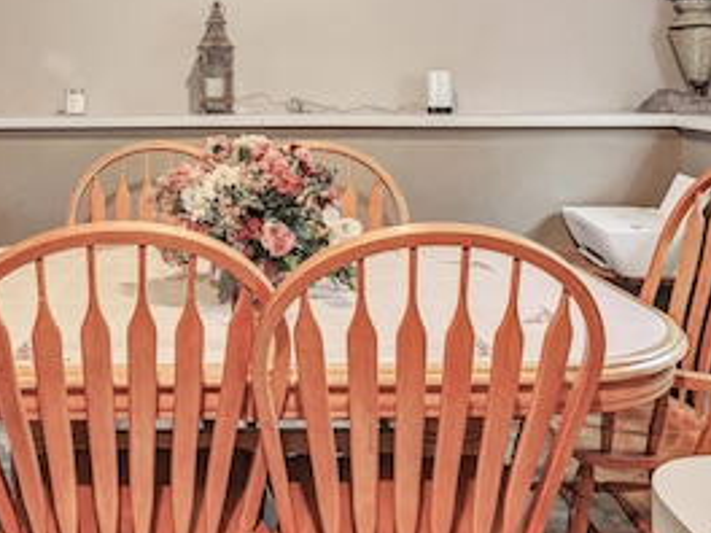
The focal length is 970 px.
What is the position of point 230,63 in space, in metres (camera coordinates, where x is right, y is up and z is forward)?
(-0.48, 0.77, 3.61)

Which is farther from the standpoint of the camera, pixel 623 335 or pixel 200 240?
pixel 623 335

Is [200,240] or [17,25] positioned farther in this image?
[17,25]

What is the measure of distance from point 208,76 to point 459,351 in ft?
7.97

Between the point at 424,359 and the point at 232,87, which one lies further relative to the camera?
the point at 232,87

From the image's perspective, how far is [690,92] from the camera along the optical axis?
3805 millimetres

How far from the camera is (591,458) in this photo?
199 centimetres

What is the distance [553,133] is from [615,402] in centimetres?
222

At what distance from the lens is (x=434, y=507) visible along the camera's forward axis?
1.50 m

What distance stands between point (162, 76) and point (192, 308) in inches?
96.9

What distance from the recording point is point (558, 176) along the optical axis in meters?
3.77

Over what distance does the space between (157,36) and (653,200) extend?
78.8 inches

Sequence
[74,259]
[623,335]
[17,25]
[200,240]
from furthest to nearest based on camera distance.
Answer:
[17,25], [74,259], [623,335], [200,240]

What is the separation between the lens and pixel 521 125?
370 cm

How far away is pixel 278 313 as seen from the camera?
1.36m

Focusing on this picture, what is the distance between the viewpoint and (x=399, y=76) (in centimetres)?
381

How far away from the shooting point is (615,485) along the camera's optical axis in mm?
2156

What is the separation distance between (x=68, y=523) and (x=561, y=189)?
2695 mm

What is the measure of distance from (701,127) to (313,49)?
4.69 feet

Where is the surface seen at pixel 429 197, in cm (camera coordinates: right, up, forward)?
(27, 27, 373)

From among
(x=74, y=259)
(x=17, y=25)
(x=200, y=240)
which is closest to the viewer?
(x=200, y=240)

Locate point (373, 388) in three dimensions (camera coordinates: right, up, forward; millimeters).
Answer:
(22, -178, 1461)

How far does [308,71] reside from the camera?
3.76 m
